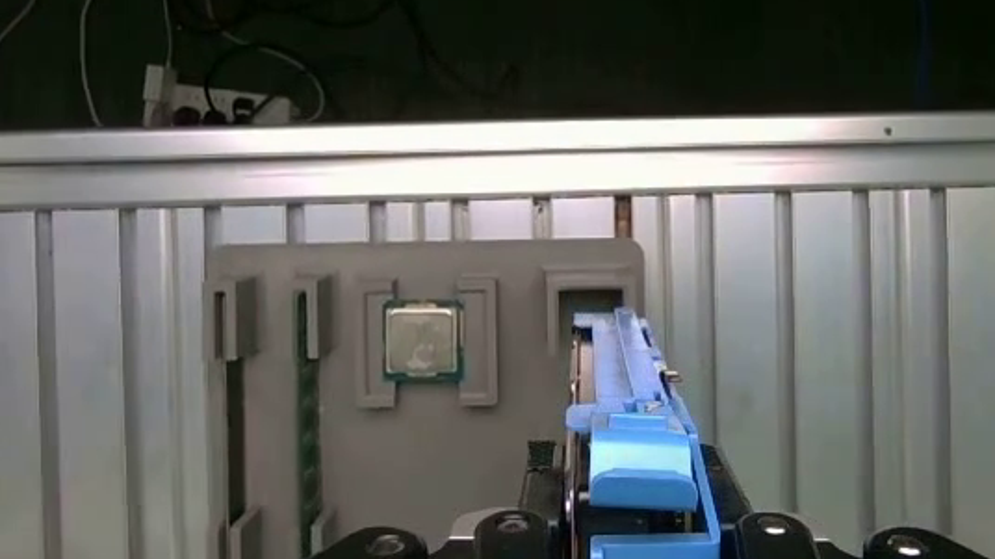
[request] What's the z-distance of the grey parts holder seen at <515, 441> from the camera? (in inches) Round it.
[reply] 14 in
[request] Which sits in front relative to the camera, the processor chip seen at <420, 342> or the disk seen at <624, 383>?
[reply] the disk
